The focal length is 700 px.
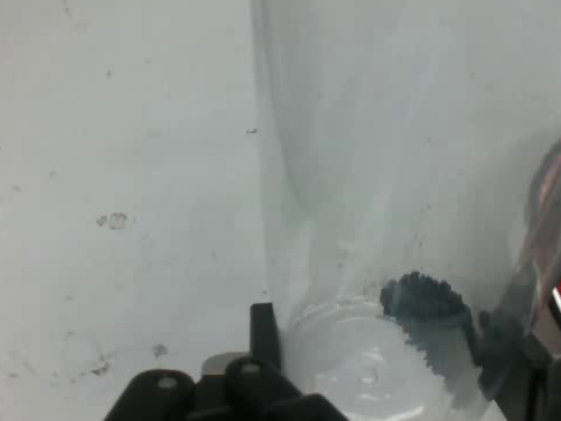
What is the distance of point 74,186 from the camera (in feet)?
1.498

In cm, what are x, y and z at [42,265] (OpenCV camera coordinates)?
(-14.7, 3.4, 43.1)

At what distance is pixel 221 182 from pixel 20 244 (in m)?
0.135

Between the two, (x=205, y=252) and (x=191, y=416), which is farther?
(x=205, y=252)

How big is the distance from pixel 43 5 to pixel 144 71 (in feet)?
0.413

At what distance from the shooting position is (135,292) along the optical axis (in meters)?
0.408

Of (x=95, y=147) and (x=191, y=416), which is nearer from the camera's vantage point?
(x=191, y=416)

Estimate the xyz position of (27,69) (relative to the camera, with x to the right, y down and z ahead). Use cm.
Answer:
(-18.9, -10.5, 52.1)

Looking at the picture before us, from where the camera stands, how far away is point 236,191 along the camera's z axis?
42.7 centimetres

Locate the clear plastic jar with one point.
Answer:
(413, 165)

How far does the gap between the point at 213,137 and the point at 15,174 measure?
0.139 metres

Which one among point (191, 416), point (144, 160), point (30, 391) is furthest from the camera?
point (144, 160)

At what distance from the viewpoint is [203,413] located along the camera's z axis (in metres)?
0.127

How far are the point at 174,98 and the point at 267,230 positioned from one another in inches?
5.06

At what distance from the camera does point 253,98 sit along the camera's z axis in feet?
1.511

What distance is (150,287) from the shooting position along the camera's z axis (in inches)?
16.02

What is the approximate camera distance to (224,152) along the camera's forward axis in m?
0.444

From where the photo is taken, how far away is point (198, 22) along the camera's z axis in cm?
50.7
